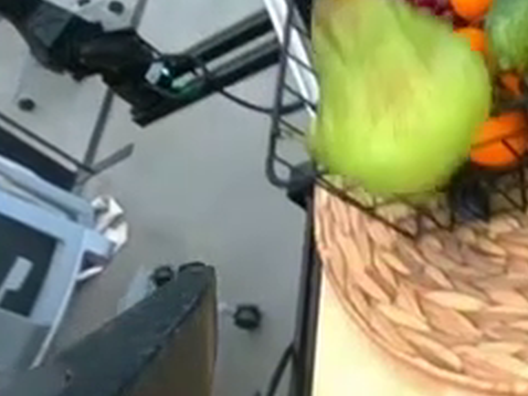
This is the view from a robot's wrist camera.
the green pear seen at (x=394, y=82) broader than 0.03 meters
yes
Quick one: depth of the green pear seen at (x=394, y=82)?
0.269 meters
